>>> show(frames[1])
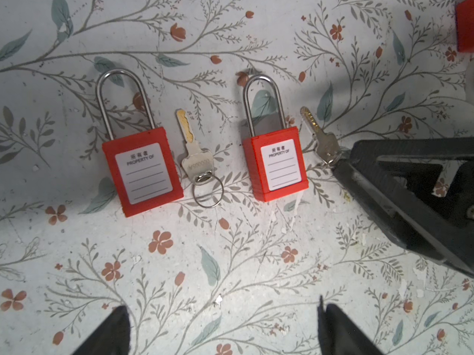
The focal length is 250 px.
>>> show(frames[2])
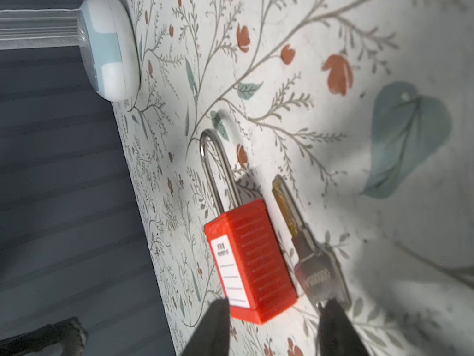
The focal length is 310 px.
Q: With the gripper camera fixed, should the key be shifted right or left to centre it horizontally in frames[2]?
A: left
